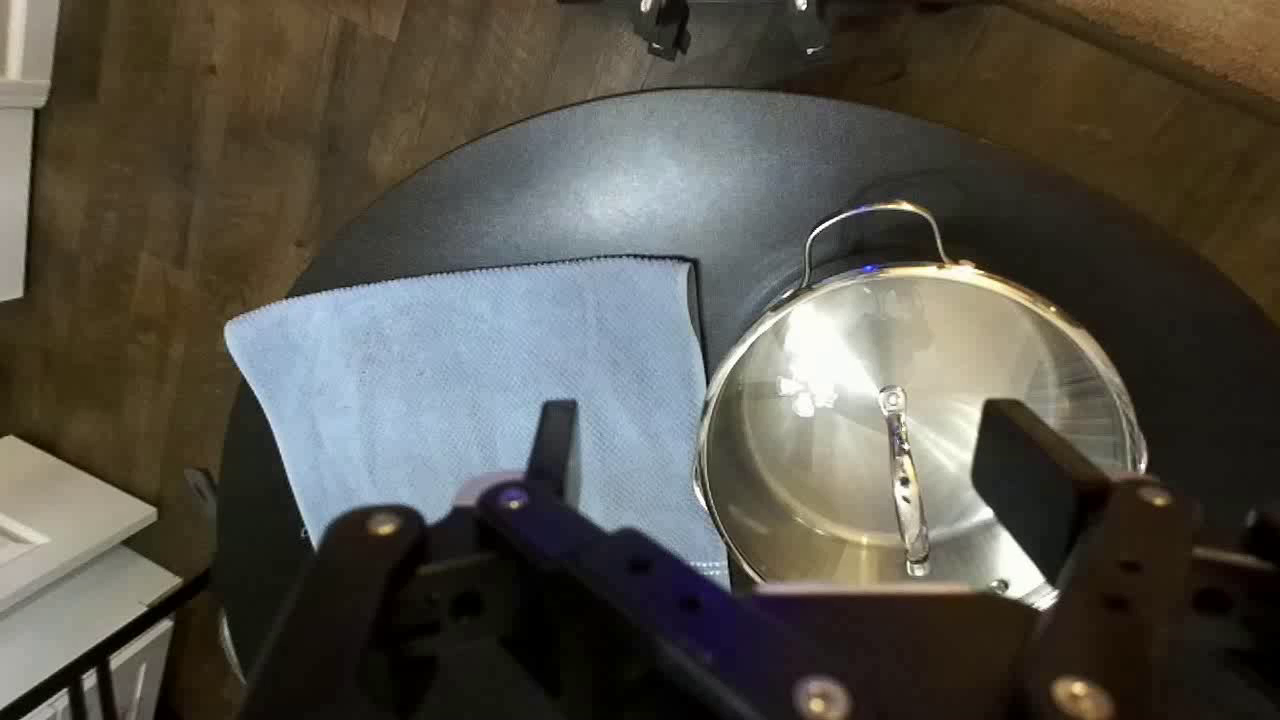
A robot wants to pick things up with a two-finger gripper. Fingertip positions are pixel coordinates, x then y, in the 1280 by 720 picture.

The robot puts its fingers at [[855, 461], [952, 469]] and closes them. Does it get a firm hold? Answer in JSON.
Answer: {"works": true}

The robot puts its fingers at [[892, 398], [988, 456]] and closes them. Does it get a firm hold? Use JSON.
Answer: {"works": false, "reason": "slips"}

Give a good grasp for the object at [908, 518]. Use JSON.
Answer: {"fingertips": [[871, 473], [935, 466]]}

